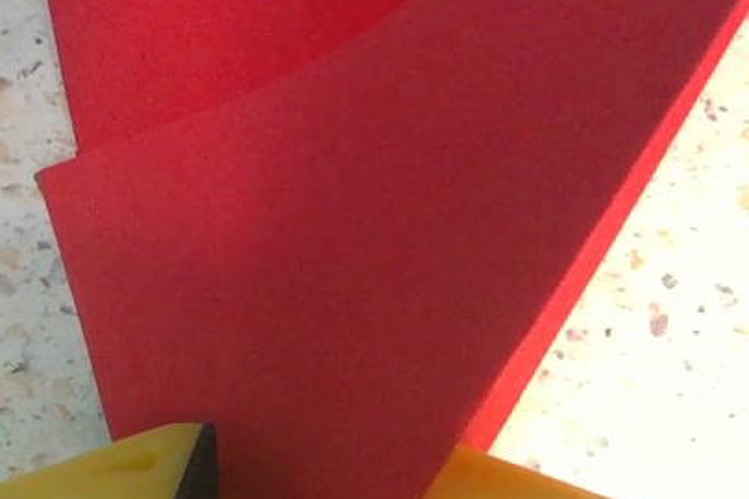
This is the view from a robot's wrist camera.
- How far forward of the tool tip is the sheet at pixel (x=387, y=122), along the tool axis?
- 1.3 cm from the fingertips.
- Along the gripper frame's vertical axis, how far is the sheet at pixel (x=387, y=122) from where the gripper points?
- The gripper should go 4.2 cm up.
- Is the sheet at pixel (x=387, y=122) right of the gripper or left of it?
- Going by the photo, right.
